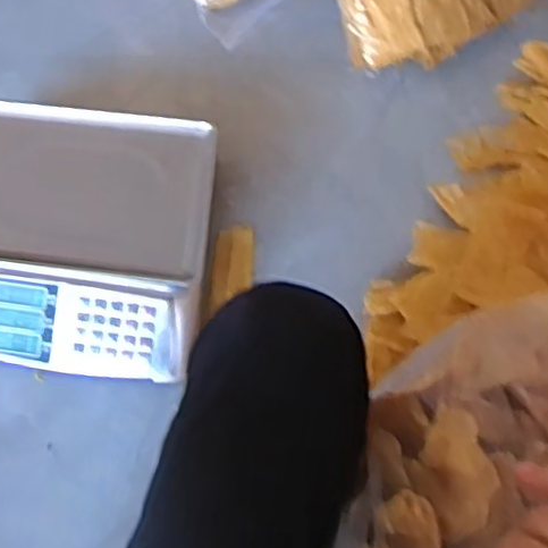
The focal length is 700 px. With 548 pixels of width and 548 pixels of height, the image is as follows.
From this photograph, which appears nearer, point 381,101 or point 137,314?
point 137,314

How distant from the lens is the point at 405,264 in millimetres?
963

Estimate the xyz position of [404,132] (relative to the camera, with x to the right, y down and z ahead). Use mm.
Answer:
(192, -219, 1084)

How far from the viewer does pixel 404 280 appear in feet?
3.134

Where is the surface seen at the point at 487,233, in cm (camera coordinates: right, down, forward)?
(25.1, -5.6, 90.8)

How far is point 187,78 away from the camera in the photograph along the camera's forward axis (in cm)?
107.9

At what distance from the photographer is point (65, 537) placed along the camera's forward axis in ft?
2.736

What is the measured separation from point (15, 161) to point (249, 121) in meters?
0.371

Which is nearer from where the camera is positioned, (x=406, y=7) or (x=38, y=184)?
(x=38, y=184)

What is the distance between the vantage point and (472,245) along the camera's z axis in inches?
35.94

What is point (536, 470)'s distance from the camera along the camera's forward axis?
1.275ft

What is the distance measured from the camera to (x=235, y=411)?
494mm

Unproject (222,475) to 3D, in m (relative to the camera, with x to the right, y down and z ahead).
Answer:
(-0.037, 0.129, 0.486)

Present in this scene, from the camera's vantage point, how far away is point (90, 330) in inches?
33.91

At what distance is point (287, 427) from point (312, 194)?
566 mm

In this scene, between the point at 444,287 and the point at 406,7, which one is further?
the point at 406,7

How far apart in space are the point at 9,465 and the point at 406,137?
71.5 centimetres

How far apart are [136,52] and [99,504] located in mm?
675

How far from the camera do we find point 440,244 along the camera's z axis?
3.073 ft

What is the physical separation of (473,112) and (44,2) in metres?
0.726

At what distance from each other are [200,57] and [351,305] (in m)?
0.462
